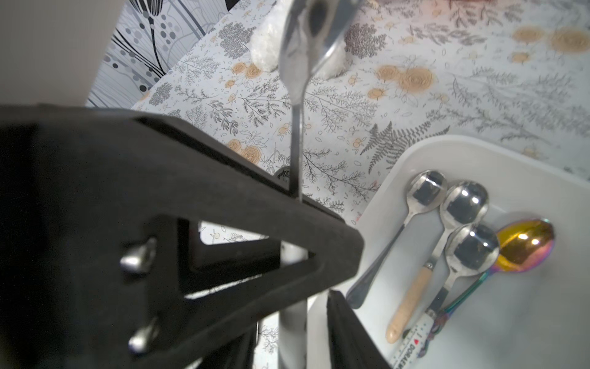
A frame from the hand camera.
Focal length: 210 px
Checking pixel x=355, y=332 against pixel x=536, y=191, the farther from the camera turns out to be pixel x=536, y=191.
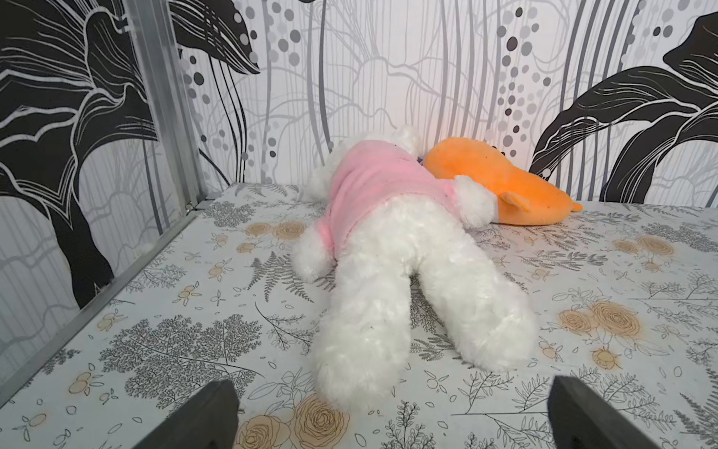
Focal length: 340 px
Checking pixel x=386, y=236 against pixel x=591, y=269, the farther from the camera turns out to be pixel x=591, y=269.
